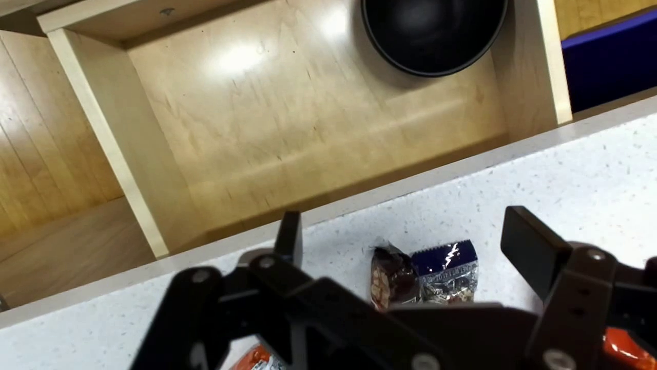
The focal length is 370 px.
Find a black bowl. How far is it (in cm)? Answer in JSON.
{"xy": [436, 51], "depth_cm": 34.9}
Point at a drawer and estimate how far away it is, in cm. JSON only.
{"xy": [308, 118], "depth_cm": 38.6}
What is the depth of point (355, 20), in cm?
36.4
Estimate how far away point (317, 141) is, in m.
0.392
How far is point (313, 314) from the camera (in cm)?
8.6
